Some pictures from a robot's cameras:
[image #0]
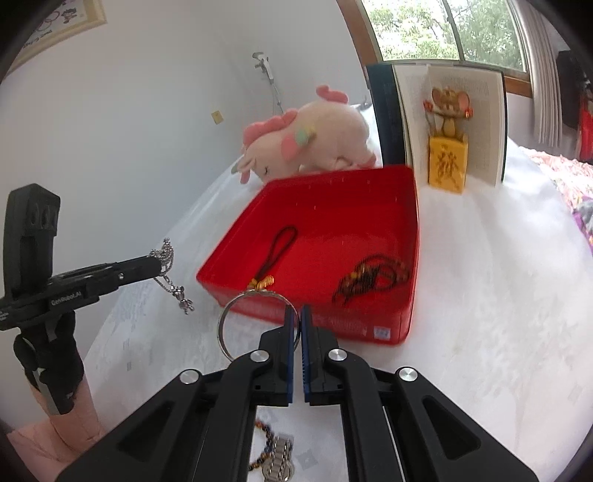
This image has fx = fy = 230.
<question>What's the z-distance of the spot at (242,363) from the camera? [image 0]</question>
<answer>Maybe 73 mm.</answer>
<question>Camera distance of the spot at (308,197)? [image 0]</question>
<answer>The camera is 392 mm from the spot at (308,197).</answer>
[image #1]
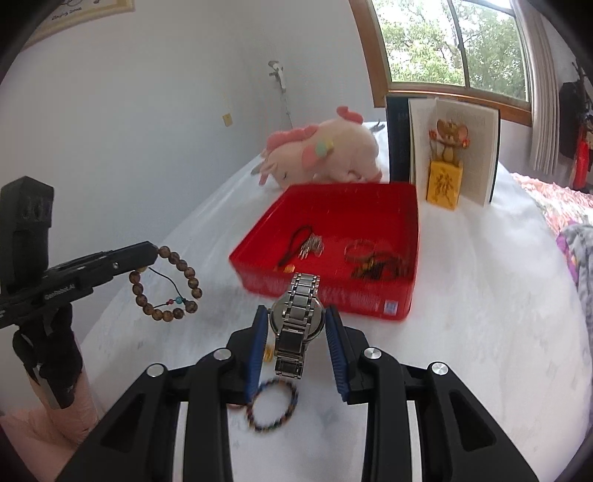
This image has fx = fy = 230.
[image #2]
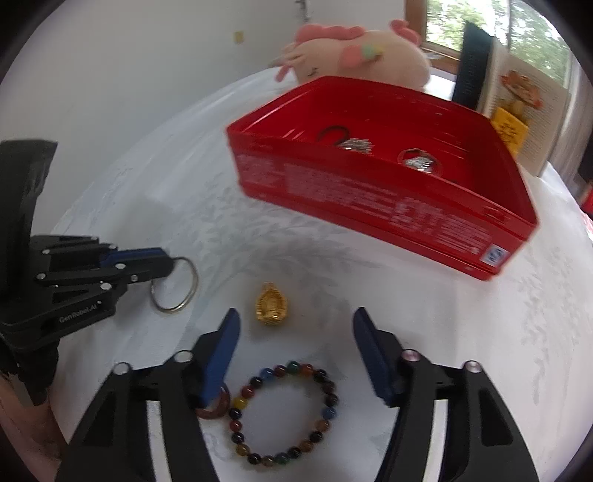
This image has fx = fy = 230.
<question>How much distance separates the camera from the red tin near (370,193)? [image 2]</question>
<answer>About 138 mm from the camera.</answer>
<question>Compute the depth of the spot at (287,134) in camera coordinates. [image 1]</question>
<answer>485 mm.</answer>
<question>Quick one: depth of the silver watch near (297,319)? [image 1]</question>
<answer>115 mm from the camera.</answer>
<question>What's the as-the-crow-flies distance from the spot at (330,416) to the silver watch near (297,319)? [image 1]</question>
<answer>Just about 155 mm.</answer>
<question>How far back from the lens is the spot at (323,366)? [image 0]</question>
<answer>That's 75 mm.</answer>
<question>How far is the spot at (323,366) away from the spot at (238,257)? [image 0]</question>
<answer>Best guess: 286 mm.</answer>
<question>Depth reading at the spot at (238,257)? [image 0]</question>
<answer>Estimated at 341 mm.</answer>
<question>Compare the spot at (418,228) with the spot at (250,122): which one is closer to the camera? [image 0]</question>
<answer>The spot at (418,228) is nearer.</answer>
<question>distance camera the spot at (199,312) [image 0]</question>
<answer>Its depth is about 321 mm.</answer>
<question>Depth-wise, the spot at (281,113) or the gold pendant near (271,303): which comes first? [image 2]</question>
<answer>I'd say the gold pendant near (271,303).</answer>
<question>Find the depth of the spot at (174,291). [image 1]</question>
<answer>Around 407 mm.</answer>
